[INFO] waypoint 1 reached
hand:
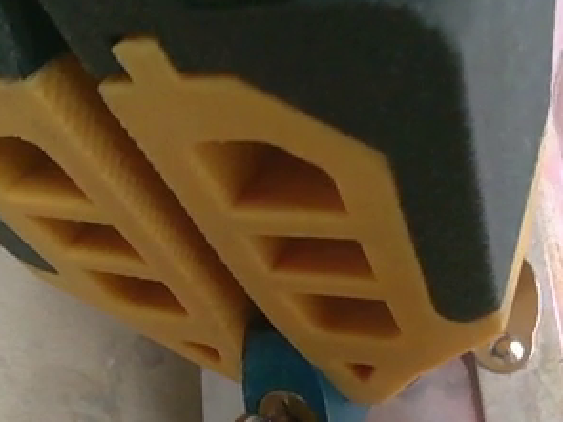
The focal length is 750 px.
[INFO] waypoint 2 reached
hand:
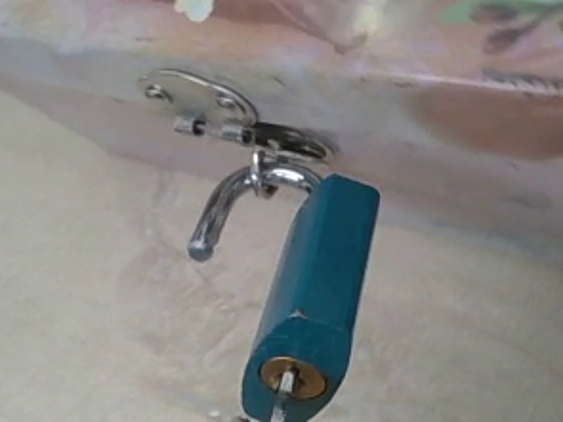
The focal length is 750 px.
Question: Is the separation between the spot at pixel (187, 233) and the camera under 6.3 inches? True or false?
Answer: false

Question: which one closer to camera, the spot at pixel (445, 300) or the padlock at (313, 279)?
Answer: Measured from the camera, the closer of the spot at pixel (445, 300) and the padlock at (313, 279) is the padlock at (313, 279).

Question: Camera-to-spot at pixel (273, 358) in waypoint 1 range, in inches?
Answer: The camera is separated from the spot at pixel (273, 358) in waypoint 1 by 3.5 inches.

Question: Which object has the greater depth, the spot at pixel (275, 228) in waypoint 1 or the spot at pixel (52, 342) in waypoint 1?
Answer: Comparing how far the spot at pixel (275, 228) in waypoint 1 and the spot at pixel (52, 342) in waypoint 1 are from the camera, the farther is the spot at pixel (52, 342) in waypoint 1.

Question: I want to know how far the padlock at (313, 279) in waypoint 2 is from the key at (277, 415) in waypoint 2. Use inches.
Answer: As the crow flies, the padlock at (313, 279) in waypoint 2 to the key at (277, 415) in waypoint 2 is 0.6 inches.

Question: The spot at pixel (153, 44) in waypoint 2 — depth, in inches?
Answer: The scene depth at the spot at pixel (153, 44) in waypoint 2 is 4.3 inches.

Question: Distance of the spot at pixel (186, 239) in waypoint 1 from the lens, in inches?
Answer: From the lens, the spot at pixel (186, 239) in waypoint 1 is about 2.9 inches away.

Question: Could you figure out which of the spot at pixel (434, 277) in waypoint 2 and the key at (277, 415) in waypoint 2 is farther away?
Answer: Between the spot at pixel (434, 277) in waypoint 2 and the key at (277, 415) in waypoint 2, the greater distance from the camera belongs to the spot at pixel (434, 277) in waypoint 2.

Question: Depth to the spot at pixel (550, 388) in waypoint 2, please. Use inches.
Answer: The spot at pixel (550, 388) in waypoint 2 sits 5.7 inches from the camera.

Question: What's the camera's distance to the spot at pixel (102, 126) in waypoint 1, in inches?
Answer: In camera coordinates, the spot at pixel (102, 126) in waypoint 1 has a depth of 2.3 inches.

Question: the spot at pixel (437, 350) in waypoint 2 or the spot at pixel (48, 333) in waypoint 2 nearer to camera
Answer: Of the spot at pixel (437, 350) in waypoint 2 and the spot at pixel (48, 333) in waypoint 2, the shallower in depth is the spot at pixel (437, 350) in waypoint 2.

